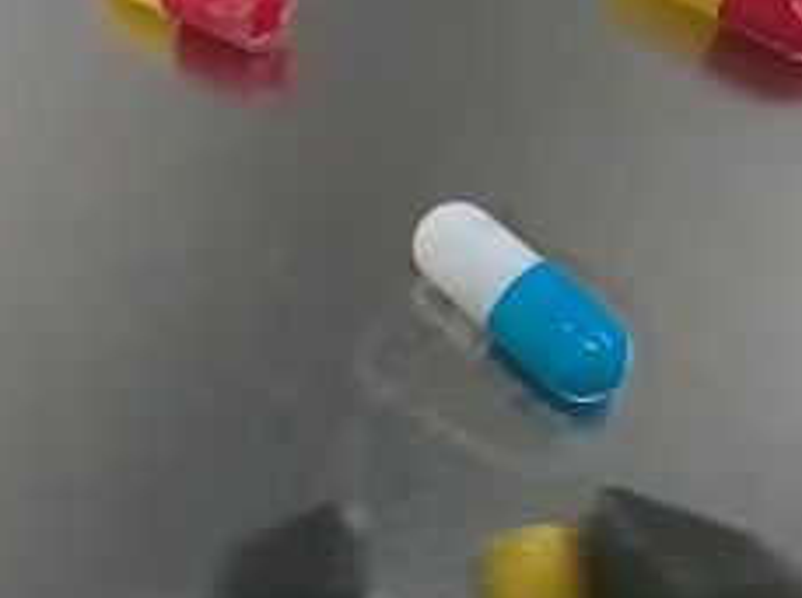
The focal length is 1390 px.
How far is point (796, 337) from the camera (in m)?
0.111
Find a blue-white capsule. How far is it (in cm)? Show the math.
Pixel: (544, 319)
Edges: (432, 215), (616, 387)
Size in the image = √((616 − 432)² + (387 − 215)²) = 252 px
Physical size ≈ 2.1 cm
Depth = focal length × physical size / size in the image = 1390 × 2.1 / 252 = 11.6 cm
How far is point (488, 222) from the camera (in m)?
0.114
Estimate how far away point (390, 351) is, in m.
0.112
